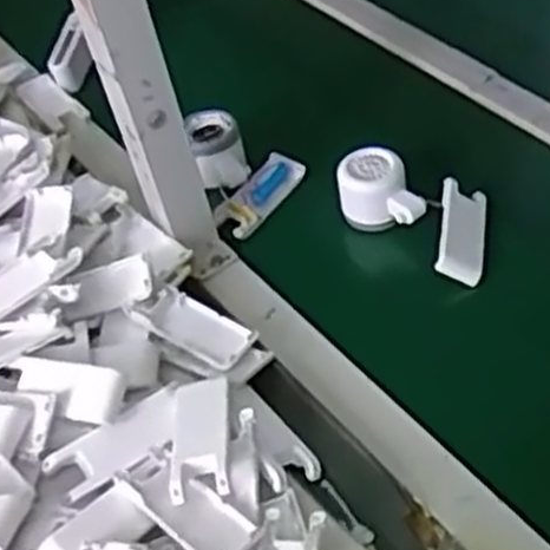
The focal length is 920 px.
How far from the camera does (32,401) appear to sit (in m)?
0.658

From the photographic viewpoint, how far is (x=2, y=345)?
0.697 m

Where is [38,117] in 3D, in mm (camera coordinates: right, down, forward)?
(-243, -165, 991)

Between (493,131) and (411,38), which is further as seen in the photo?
(411,38)

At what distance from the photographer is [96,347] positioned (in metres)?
0.728

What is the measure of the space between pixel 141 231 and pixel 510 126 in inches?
14.78

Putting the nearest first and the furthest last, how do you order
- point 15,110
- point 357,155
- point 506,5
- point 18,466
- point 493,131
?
point 18,466 → point 357,155 → point 493,131 → point 15,110 → point 506,5

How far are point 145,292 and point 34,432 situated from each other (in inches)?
5.50

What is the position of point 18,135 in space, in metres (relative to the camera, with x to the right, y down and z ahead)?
(-0.241, -0.133, 0.908)

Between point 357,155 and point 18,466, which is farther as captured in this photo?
point 357,155

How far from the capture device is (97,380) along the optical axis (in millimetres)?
661

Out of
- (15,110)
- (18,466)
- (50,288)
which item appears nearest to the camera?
(18,466)

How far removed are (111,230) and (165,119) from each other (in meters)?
0.125

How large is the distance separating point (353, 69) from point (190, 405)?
49.8 cm

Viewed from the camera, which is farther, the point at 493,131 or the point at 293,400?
the point at 493,131

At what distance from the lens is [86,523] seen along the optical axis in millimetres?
607

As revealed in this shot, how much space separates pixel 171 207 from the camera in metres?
0.794

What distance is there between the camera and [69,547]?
599 millimetres

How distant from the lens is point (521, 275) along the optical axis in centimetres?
80.9

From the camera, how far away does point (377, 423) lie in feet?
2.143

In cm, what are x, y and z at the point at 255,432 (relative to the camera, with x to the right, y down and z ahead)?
(-1.2, 10.6, 63.5)

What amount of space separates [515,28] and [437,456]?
2.171 feet

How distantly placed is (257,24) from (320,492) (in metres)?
0.648
